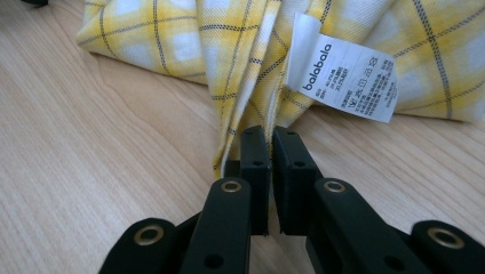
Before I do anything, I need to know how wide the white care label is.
29 millimetres

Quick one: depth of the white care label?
112 millimetres

